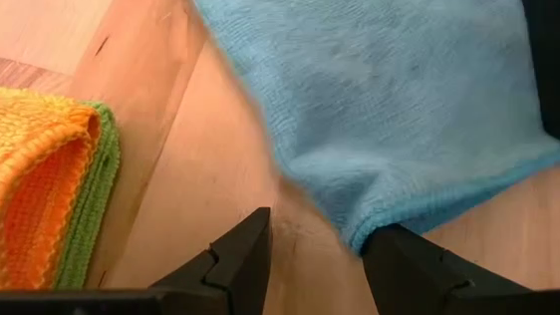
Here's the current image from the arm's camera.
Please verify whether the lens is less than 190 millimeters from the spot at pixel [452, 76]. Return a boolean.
True
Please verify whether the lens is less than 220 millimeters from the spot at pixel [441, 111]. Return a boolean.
True
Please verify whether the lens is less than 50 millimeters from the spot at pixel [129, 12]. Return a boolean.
False
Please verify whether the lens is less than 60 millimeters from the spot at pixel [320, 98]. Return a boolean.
False
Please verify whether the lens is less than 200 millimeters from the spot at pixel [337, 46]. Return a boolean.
True
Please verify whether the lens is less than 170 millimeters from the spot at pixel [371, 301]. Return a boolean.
True
